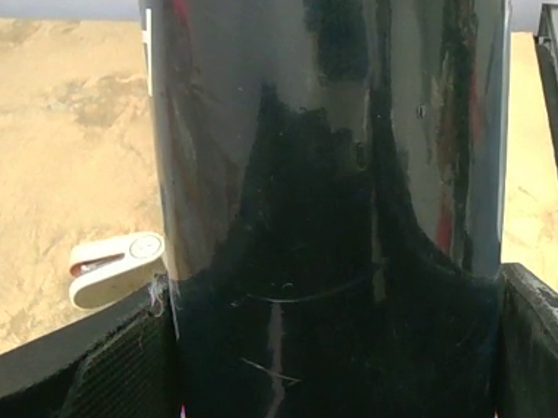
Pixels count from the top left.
Tell me how far into the scene pixel (3, 147) sits, measured from the camera. -> About 58.0 cm.
How much distance separates the camera from pixel (520, 392)? -> About 11.2 cm.
Pixel (3, 382) nearer to the lens than pixel (13, 298)? (yes/no) -> Yes.
What depth does the camera see pixel (215, 395) at? -> About 11.5 cm.
Which is at less depth: pixel (555, 182) or pixel (121, 345)? -> Pixel (121, 345).
